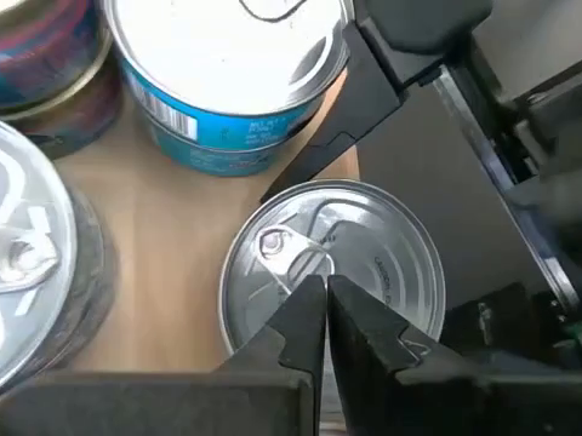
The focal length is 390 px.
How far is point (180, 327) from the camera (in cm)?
17.0
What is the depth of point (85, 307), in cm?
12.9
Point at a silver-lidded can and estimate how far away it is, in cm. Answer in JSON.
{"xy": [334, 228], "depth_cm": 14.5}
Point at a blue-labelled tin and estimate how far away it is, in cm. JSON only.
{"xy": [229, 164], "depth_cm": 17.0}
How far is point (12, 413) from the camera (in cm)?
3.5
